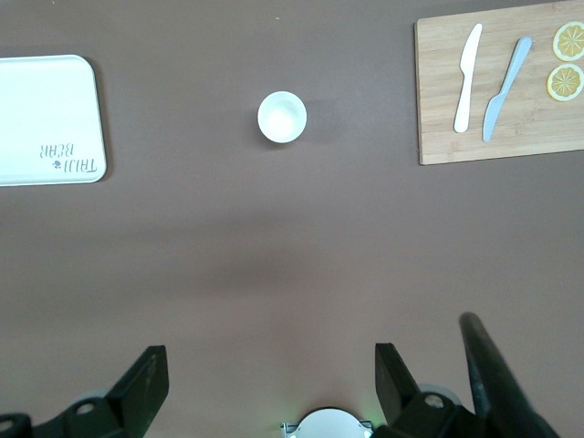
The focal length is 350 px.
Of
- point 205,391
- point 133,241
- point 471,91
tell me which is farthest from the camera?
point 205,391

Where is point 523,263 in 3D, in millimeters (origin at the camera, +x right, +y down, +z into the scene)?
(432, 81, 659)

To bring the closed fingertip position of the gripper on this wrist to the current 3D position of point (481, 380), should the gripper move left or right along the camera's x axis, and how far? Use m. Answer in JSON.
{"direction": "right", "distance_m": 0.068}

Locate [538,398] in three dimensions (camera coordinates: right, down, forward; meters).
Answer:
(0.498, 0.362, 0.711)

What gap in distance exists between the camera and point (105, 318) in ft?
2.312

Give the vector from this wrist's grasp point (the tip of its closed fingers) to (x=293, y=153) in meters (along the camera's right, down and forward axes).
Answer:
(0.010, -0.179, 0.471)

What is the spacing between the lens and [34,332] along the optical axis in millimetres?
715

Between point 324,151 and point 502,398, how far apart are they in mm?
563

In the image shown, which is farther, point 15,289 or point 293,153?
point 15,289

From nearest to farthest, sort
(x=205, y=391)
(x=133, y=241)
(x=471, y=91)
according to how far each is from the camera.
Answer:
(x=471, y=91), (x=133, y=241), (x=205, y=391)

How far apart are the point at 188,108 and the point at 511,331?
745 mm

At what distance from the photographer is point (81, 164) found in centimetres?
64.5

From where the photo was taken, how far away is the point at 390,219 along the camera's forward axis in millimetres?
652

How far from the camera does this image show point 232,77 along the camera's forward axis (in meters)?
0.613

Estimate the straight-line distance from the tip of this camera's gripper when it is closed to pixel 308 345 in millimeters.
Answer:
573

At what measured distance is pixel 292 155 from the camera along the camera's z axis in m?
0.635

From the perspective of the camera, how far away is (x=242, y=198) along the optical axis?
652 millimetres

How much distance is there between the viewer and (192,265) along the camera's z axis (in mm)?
679

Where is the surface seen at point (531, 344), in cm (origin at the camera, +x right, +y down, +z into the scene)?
(46.9, 24.5, 69.0)

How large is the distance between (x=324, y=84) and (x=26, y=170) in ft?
1.868

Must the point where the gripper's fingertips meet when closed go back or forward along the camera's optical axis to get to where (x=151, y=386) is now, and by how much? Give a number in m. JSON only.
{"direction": "back", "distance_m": 0.032}

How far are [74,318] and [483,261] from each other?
2.660 feet

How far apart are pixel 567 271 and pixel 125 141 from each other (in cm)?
85.7

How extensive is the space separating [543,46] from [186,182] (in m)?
0.653

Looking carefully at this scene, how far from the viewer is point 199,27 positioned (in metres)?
0.599

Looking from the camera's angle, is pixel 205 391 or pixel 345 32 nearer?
pixel 345 32
